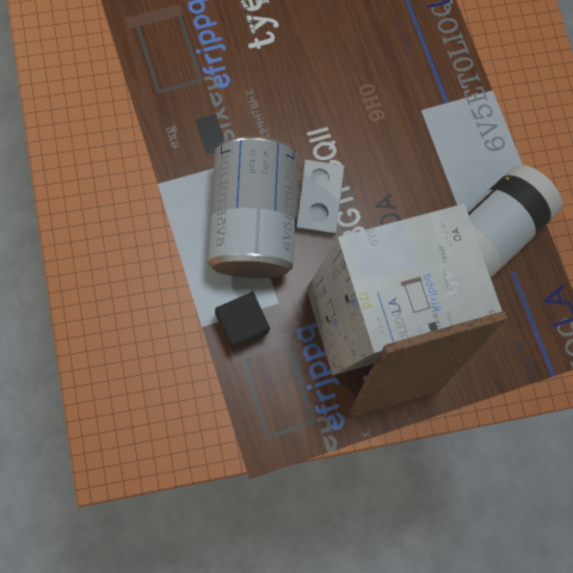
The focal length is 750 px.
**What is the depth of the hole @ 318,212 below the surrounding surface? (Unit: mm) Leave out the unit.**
9

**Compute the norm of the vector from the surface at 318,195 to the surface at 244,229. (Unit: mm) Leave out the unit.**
107

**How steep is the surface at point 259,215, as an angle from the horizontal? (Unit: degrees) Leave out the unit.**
6

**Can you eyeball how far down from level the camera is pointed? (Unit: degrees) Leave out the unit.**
77

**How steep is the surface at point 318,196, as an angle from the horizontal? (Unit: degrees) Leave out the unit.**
1

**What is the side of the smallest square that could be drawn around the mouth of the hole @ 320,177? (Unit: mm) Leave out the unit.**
18

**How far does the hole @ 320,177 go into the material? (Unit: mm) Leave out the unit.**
5

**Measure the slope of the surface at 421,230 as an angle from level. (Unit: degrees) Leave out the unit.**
0

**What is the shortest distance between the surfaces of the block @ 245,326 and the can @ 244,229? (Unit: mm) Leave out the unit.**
18

